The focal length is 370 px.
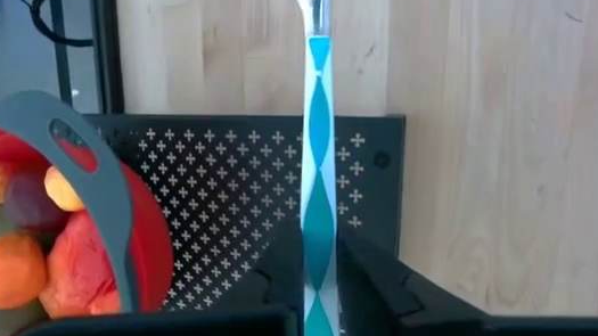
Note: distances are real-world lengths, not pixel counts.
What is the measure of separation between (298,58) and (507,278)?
26.9cm

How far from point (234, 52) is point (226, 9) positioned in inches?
1.62

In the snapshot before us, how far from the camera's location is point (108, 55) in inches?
16.01

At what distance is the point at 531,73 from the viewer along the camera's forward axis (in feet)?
0.95

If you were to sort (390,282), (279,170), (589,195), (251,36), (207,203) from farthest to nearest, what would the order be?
(251,36), (589,195), (207,203), (279,170), (390,282)

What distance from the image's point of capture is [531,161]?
299mm

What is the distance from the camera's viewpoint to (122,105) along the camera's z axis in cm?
42.5

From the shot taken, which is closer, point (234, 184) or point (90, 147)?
point (90, 147)

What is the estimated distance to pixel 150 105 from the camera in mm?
414

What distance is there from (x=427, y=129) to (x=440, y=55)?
6.1 centimetres

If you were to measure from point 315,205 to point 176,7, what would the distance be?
36.5cm

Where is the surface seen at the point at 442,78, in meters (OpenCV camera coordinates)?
(0.119, -0.075, 0.311)

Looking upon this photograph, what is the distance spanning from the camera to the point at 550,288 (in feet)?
1.01

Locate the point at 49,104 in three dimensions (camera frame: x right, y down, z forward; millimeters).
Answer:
(-121, -31, 174)

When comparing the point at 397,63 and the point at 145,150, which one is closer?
the point at 145,150

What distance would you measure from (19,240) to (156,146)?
10.0 cm

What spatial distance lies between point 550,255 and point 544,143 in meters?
0.09

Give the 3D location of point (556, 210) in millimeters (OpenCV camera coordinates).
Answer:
(205, 35, 298)

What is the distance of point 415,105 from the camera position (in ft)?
1.05

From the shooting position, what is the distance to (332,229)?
9.4 centimetres

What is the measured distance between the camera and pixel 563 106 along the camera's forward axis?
28.6cm

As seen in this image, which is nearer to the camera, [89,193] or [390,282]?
[390,282]

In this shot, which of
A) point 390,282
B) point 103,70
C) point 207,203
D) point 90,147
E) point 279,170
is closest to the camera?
point 390,282
